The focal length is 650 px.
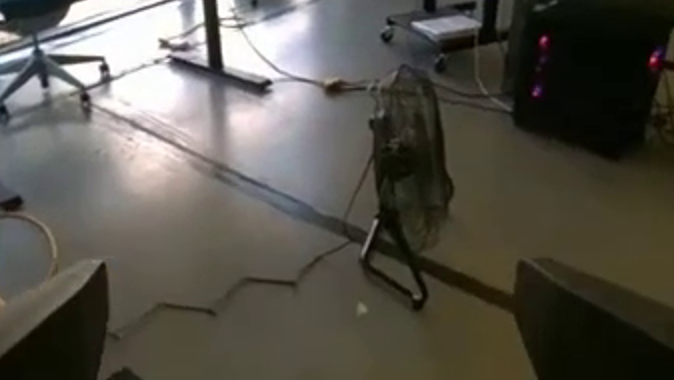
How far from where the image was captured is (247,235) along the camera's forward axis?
2211 millimetres

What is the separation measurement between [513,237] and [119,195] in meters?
1.437

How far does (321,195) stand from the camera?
2439 mm

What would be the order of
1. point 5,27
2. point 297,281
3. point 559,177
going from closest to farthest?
point 297,281
point 559,177
point 5,27

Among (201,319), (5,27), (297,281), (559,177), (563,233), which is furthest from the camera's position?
(5,27)

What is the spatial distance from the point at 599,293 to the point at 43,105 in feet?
11.274

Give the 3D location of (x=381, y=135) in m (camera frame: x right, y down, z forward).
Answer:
(0.119, -0.158, 1.878)

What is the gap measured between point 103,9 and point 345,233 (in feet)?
9.201

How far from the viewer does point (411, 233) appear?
6.587 feet

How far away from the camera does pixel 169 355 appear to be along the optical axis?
1744mm

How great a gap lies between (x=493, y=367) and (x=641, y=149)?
4.710ft

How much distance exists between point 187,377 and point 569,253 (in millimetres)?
1249

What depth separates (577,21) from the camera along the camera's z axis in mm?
2647

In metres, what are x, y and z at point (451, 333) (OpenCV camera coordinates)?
(0.306, 0.392, 1.843)

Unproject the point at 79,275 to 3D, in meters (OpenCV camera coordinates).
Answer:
(-0.038, 0.013, 0.092)

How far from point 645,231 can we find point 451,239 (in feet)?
2.094

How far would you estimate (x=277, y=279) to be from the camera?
2.019 m

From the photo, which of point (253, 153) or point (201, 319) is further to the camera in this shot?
point (253, 153)

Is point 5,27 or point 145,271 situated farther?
point 5,27

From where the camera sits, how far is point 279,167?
2613mm

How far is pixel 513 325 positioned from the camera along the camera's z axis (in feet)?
6.142

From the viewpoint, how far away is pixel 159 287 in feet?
6.503

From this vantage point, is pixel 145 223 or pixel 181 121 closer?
pixel 145 223
